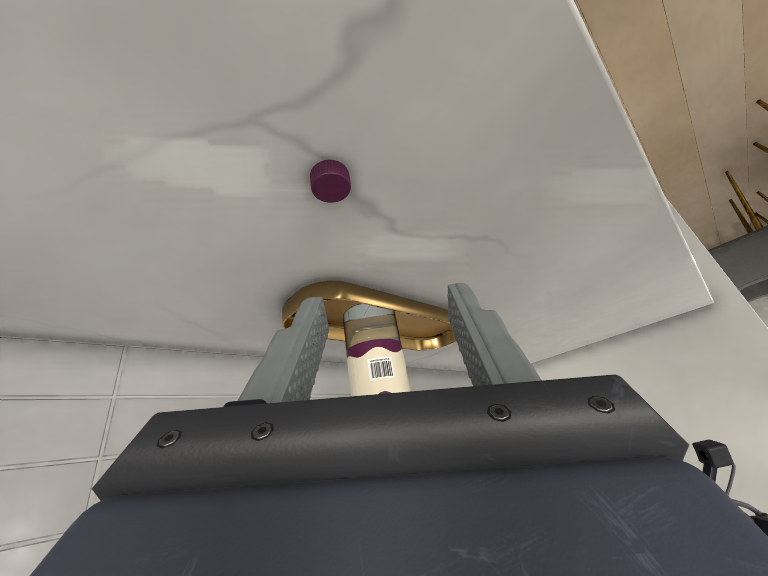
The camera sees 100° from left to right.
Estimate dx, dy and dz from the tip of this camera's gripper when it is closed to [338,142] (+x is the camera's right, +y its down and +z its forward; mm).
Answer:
(-36, -122, 83)

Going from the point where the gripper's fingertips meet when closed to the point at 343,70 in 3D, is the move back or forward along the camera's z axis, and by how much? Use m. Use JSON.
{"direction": "forward", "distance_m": 0.039}

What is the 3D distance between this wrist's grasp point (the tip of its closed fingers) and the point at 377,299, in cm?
28.8

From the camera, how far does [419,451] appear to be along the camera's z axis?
61 millimetres

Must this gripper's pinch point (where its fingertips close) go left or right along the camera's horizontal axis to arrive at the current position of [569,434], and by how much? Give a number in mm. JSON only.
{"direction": "right", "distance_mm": 34}

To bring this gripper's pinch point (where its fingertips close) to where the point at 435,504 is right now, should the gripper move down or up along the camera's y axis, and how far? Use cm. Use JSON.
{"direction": "down", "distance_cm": 2.4}

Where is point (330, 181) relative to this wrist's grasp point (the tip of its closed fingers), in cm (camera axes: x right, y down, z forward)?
(-4.4, -9.6, 9.5)

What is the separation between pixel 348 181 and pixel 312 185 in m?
0.029

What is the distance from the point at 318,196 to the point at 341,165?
32mm

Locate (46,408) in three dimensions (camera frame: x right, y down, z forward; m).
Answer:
(-0.427, 0.153, 0.407)

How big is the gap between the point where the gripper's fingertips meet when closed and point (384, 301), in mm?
296

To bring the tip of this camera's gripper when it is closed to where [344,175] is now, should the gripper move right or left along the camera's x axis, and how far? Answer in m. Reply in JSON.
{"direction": "left", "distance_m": 0.033}

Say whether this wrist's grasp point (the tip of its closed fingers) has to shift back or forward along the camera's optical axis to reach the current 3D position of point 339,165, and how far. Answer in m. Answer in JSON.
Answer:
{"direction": "forward", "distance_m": 0.096}

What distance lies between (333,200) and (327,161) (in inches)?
1.28

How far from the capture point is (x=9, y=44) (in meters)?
0.166

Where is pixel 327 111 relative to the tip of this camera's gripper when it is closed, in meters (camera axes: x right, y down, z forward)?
(-0.041, -0.133, 0.061)

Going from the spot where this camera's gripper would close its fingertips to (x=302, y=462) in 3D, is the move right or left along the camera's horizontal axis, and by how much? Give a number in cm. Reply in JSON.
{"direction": "left", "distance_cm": 1.7}

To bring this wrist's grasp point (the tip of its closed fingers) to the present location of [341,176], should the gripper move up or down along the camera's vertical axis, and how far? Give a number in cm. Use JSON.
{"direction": "up", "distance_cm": 9.9}

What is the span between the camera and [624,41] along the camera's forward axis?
3.744ft

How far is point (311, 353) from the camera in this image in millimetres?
129
